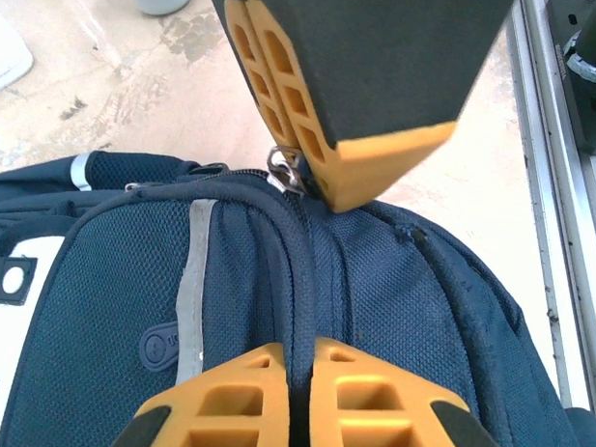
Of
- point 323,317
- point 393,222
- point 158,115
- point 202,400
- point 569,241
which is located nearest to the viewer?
point 202,400

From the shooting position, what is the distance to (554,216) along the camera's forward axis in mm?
277

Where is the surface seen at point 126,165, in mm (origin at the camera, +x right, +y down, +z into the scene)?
(-117, -40, 254)

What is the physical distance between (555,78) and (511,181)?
0.123m

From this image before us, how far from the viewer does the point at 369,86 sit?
0.258 feet

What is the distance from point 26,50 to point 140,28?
0.131 metres

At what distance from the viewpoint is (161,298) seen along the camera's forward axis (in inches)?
4.36

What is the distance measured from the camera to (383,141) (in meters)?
0.088

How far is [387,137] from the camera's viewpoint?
0.290ft

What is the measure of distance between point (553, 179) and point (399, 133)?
0.885ft

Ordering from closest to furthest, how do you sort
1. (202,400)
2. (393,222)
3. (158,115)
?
(202,400) < (393,222) < (158,115)

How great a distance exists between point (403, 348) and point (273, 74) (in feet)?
0.247

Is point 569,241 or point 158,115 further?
point 158,115

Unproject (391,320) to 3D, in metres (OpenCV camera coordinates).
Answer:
(0.025, 0.025, 0.099)

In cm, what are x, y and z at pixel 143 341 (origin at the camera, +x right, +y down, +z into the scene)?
(-4.5, 3.4, 10.9)

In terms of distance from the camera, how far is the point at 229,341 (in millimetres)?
99

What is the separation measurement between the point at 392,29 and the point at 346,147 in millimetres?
25

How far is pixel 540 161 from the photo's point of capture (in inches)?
11.84

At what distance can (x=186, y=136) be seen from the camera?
354 mm

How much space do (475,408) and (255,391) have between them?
0.180ft

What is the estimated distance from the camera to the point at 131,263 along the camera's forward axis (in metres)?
0.116

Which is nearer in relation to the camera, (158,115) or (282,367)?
(282,367)
